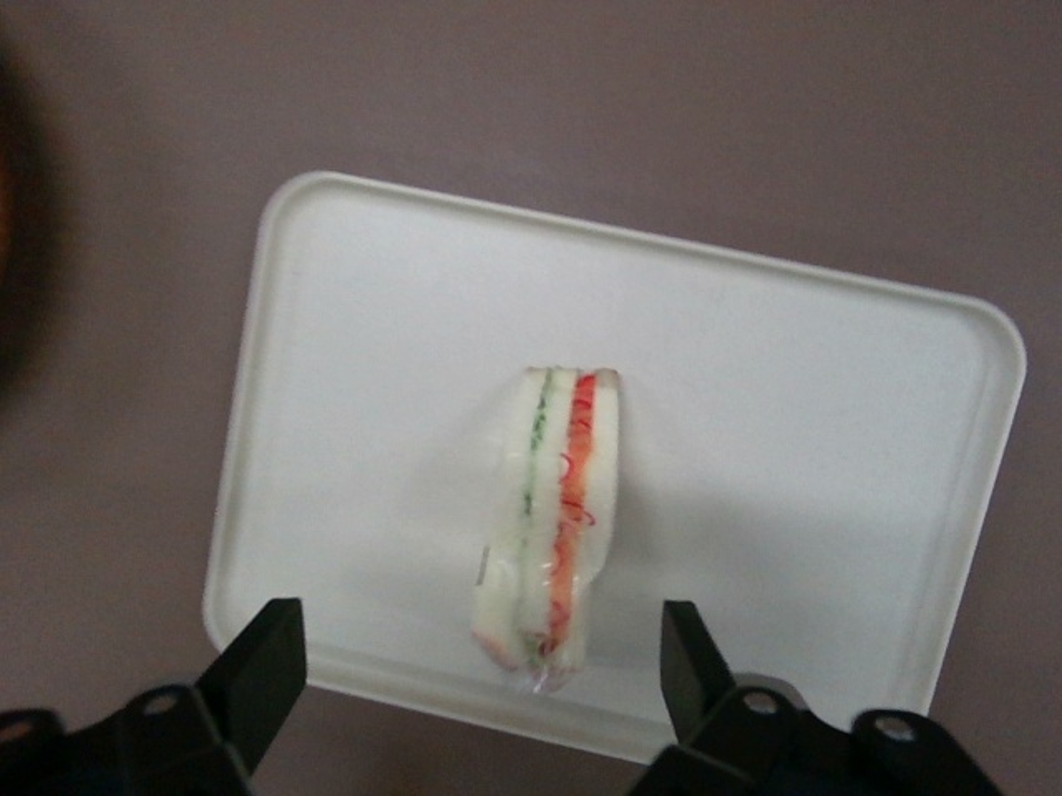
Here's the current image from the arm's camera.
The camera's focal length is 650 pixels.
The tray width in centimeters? Around 27.1 centimetres.
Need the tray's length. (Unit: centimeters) Around 39.1 centimetres.
